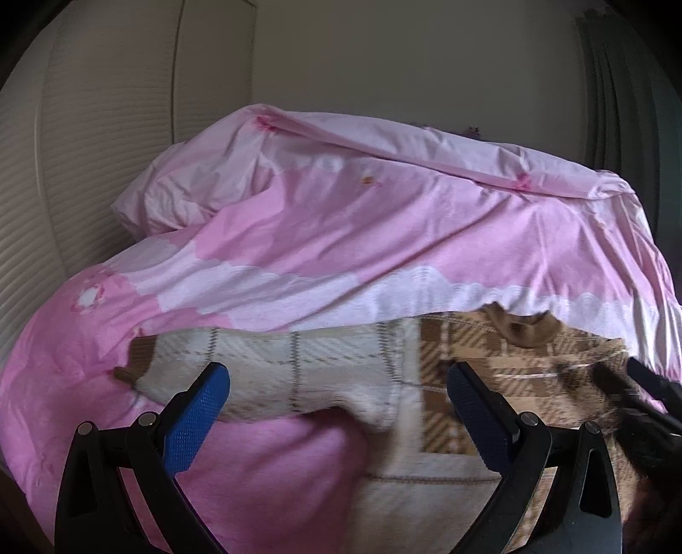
From where the picture was taken, the spot at 464,296 is about 33.6 cm away.
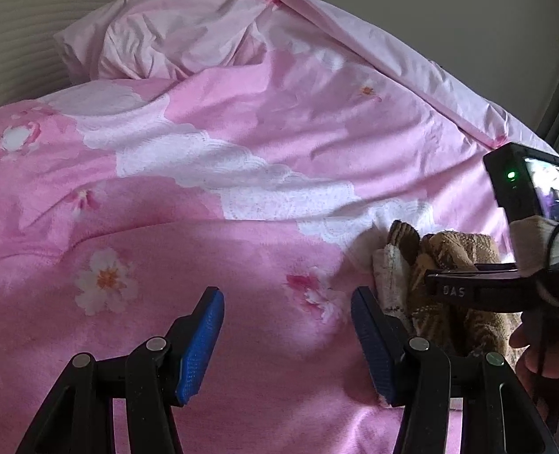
From where the picture was taken, the spot at 423,208 is about 35.7 cm away.
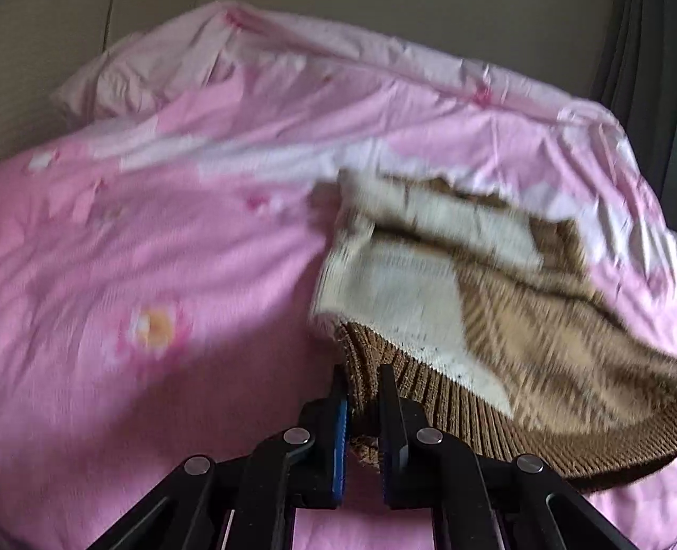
From where the picture was taken, the spot at 628,402 is about 20.0 cm away.
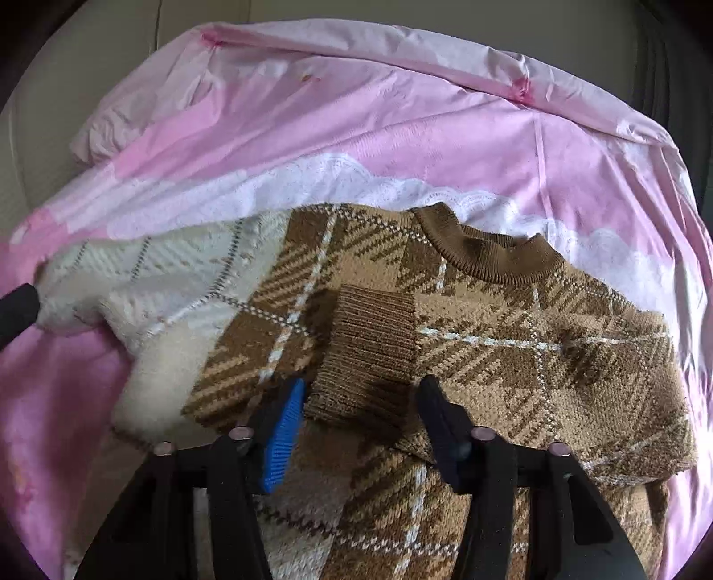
From where the picture was taken, the spot at 597,296 is about 17.3 cm away.
